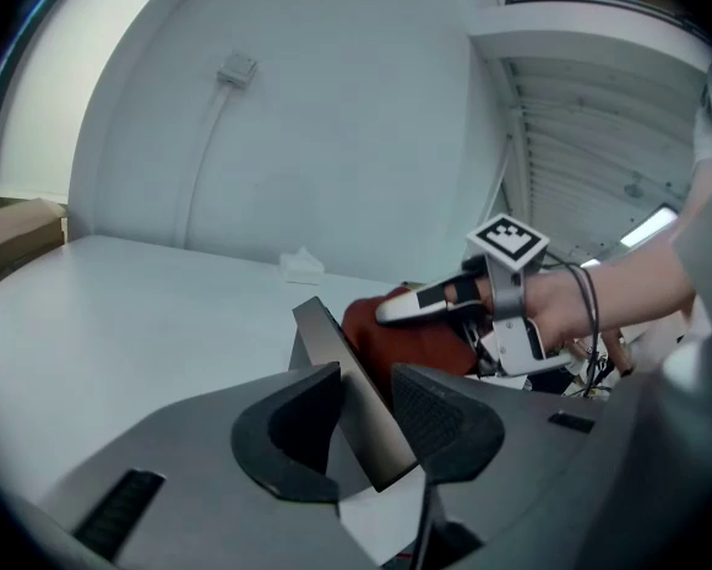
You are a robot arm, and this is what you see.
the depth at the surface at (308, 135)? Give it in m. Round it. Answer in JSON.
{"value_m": 0.46}

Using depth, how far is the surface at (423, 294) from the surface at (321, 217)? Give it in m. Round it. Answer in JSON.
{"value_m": 0.55}

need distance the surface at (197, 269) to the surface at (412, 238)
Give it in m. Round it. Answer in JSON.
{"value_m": 0.95}

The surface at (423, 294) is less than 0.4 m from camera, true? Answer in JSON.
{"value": true}

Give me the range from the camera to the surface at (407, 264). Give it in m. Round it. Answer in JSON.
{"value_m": 1.07}

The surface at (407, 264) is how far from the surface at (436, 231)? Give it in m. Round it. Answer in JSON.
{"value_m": 0.31}

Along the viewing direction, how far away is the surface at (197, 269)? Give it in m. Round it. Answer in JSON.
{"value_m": 0.34}

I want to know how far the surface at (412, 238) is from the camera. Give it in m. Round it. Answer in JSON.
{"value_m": 0.98}

